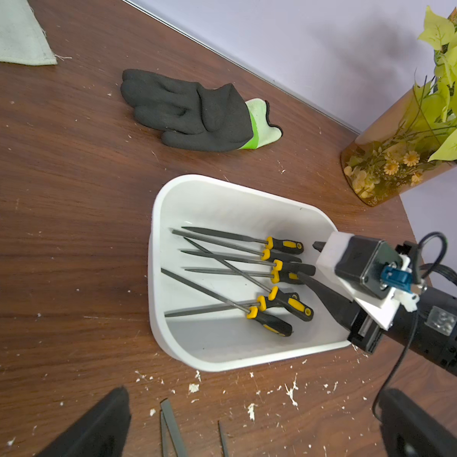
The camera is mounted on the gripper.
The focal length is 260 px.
Q1. Which direction, left or right, aligns the end effector with the black glove?
A1. left

Q2. What is the separation between the fingertips and the white storage box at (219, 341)?
A2. approx. 0.179 m

Q3. Vertically, in the tool's frame, how far is it from the tool tip's line to the black glove?
A3. up 0.076 m

Q4. What's the distance from my viewpoint to the black glove?
A4. approx. 0.344 m

